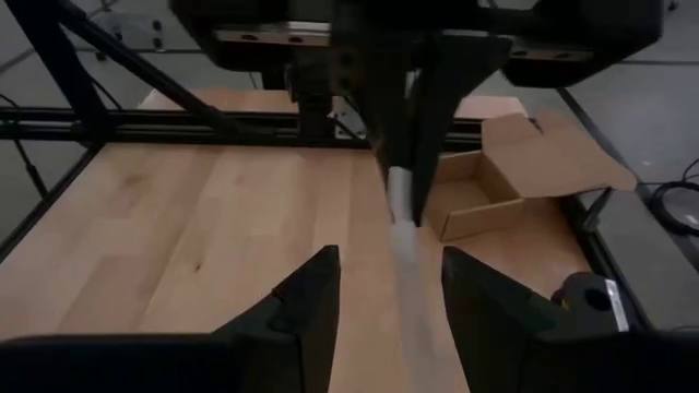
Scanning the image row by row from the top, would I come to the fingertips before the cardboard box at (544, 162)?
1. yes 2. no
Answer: 2
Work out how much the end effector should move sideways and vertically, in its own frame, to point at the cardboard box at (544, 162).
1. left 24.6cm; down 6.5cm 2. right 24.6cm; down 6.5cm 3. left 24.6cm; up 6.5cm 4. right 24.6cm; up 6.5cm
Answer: 2
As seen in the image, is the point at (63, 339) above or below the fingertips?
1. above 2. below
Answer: 2
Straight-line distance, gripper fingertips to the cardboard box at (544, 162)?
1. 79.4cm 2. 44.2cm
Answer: 2
